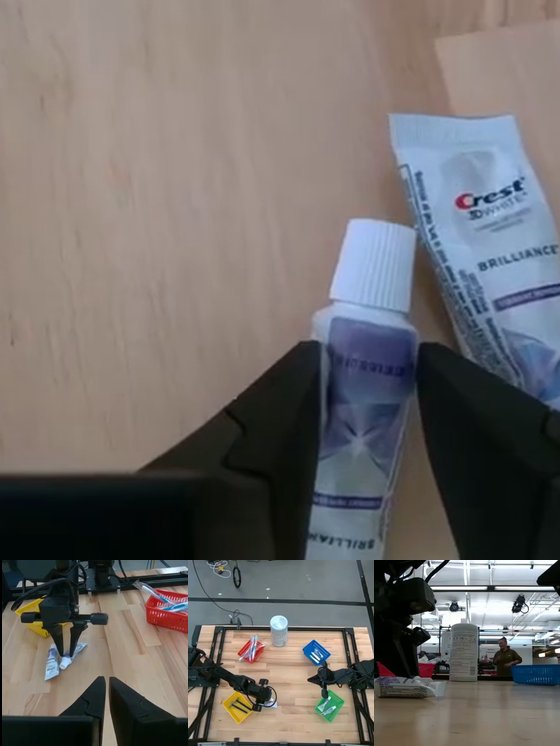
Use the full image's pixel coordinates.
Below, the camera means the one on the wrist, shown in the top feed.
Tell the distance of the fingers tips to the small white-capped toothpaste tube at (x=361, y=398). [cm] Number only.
0.7
